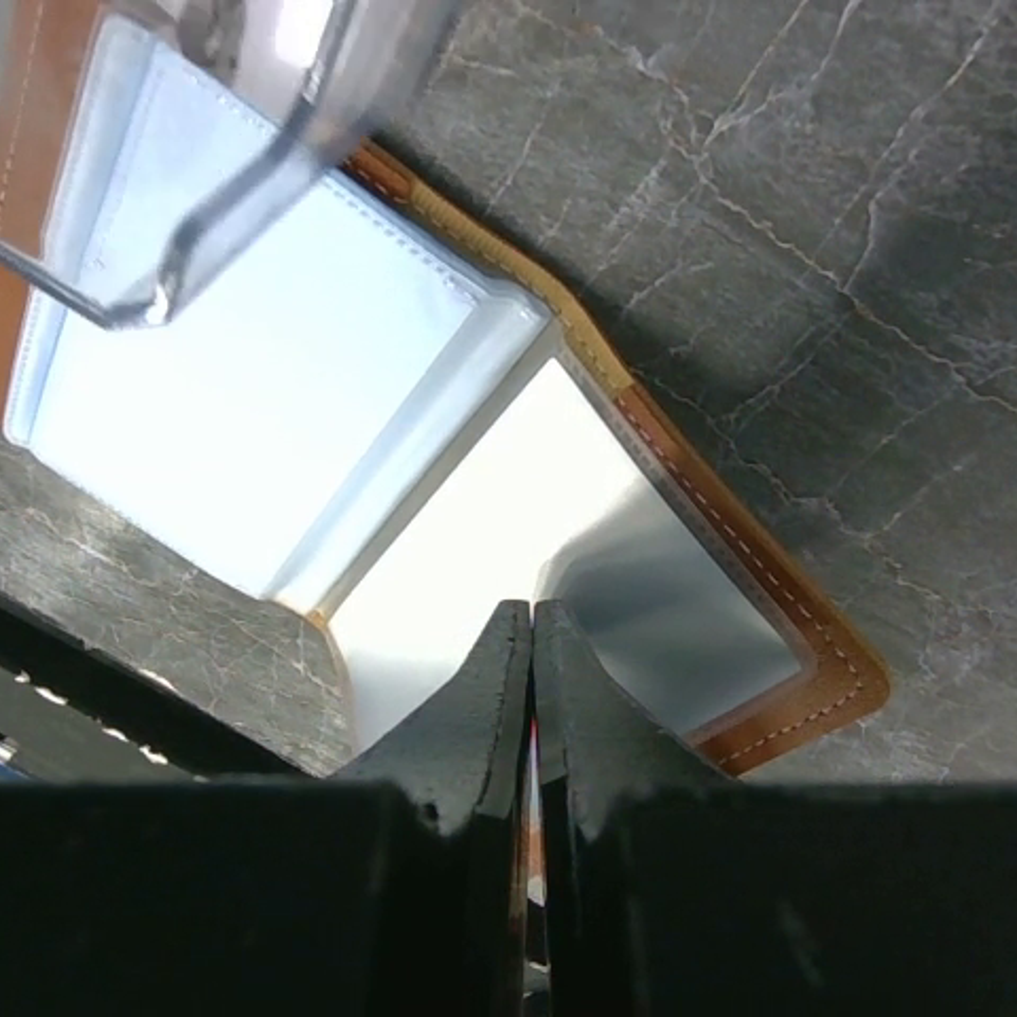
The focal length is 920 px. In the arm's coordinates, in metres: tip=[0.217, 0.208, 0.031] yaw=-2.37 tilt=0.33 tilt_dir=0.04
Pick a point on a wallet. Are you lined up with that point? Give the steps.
Wallet: pixel (380, 435)
Spot straight below the gripper: (568, 525)
Gap right in the picture: about -0.031 m
Gap up in the picture: about 0.019 m
Picture right, in the arm's axes = (cos(yaw), sin(yaw)) = (cos(-2.37), sin(-2.37)) = (-0.717, -0.697)
Picture up, in the arm's axes = (-sin(yaw), cos(yaw)) = (0.697, -0.717)
Move = gap right * picture right + gap up * picture up = -0.031 * (-0.717, -0.697) + 0.019 * (0.697, -0.717) = (0.035, 0.008) m
Goal = tip + move = (0.217, 0.208) + (0.035, 0.008) = (0.252, 0.216) m
Length of the move = sqrt(0.035^2 + 0.008^2) = 0.036 m
Lined up (within 0.02 m)? 0.036 >= 0.02, so no
